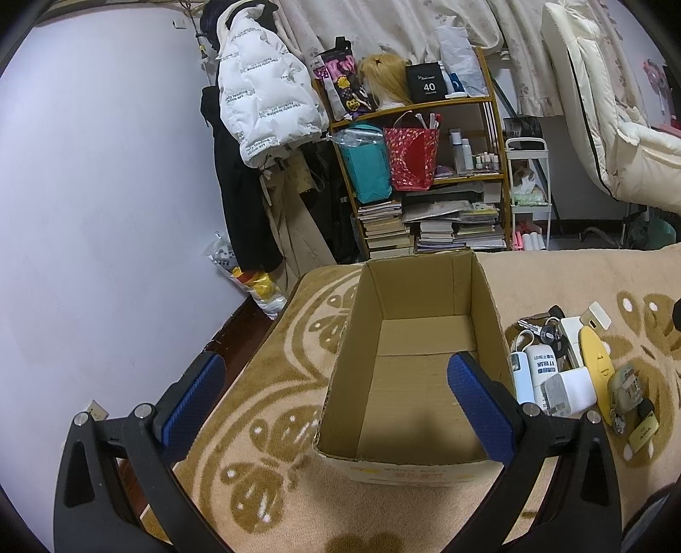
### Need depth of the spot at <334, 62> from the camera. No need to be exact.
74 centimetres.

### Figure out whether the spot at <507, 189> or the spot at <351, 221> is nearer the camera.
The spot at <507, 189>.

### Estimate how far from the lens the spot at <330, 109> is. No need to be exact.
90 centimetres.

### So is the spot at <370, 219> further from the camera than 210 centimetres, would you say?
No.

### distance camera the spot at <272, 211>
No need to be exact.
103 centimetres.

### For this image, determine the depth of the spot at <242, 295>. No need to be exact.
130 centimetres.

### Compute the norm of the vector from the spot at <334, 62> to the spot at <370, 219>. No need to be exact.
69 centimetres.

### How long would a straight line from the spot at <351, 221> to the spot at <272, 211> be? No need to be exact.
36 centimetres.

